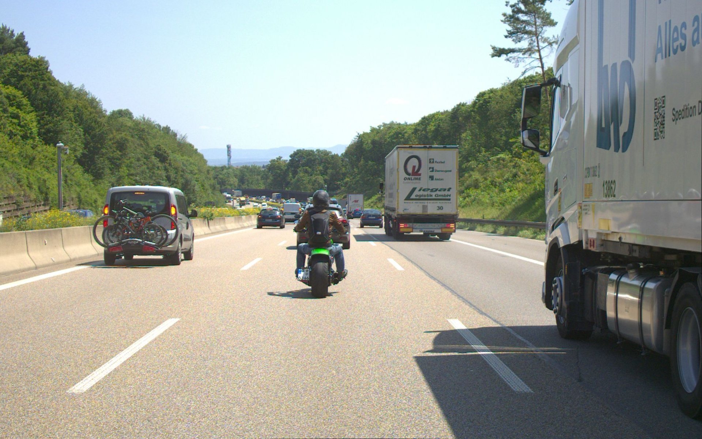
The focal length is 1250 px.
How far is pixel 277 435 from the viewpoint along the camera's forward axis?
26.8 ft

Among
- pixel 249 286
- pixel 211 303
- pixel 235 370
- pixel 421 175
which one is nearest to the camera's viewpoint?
pixel 235 370

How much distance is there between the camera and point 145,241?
2695 centimetres

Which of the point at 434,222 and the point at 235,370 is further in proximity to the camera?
the point at 434,222

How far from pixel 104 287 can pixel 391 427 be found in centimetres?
1342

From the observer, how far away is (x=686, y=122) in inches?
346

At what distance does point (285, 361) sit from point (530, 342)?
3021 millimetres

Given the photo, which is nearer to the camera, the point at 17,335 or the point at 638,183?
the point at 638,183

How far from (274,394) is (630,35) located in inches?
167

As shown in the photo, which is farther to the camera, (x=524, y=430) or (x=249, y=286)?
(x=249, y=286)

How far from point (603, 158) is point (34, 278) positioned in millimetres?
14135

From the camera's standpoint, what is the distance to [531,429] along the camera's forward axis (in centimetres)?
833

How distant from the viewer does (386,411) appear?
8955mm

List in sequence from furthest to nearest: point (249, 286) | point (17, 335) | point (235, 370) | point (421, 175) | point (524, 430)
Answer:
point (421, 175)
point (249, 286)
point (17, 335)
point (235, 370)
point (524, 430)

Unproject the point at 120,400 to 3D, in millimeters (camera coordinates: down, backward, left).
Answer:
(1372, -9327, 1696)

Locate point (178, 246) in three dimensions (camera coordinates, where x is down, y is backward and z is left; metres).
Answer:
(0.69, -27.96, 3.80)

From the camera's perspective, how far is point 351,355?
1217 centimetres

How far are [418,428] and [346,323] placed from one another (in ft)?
22.7

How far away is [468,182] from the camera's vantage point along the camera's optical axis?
51.1 m

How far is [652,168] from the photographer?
9.82 meters

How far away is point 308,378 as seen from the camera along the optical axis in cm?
1056

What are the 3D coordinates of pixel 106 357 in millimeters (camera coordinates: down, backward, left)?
(1346, -11962, 2314)

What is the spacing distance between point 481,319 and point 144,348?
5058mm
